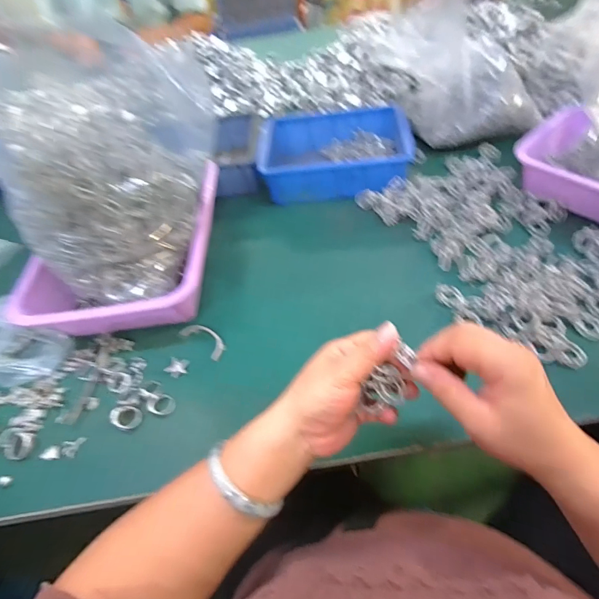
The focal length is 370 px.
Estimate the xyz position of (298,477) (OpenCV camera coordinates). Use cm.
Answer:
(0.1, 13.4, 28.6)

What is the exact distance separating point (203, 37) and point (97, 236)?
739 millimetres

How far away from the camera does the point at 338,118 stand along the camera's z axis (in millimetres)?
667

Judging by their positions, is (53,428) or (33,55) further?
(33,55)

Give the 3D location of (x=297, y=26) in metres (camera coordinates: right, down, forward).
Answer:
(-0.006, -1.612, 2.145)

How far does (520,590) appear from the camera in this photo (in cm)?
21.4

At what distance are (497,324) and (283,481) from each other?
298 millimetres

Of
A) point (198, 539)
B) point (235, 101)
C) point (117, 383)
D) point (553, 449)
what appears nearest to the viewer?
point (553, 449)

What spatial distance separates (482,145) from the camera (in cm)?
61.3

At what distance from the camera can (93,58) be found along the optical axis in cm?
99.7

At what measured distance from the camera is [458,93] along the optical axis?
58.9 centimetres

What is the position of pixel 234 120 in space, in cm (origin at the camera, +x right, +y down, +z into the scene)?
(-12.0, -34.4, 71.3)

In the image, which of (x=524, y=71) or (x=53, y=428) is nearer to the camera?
(x=53, y=428)

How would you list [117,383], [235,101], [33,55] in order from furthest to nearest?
[33,55] > [235,101] > [117,383]

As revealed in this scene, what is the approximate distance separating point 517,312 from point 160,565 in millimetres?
410

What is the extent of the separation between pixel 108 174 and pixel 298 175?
0.30 m

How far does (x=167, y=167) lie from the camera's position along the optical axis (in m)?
0.42

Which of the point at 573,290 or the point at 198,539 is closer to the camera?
the point at 198,539

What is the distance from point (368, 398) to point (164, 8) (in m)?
1.33

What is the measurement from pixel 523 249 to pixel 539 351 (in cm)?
14.9

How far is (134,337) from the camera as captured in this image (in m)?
0.50

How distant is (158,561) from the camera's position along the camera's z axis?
26.8cm

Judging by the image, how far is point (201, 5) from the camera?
113.4cm
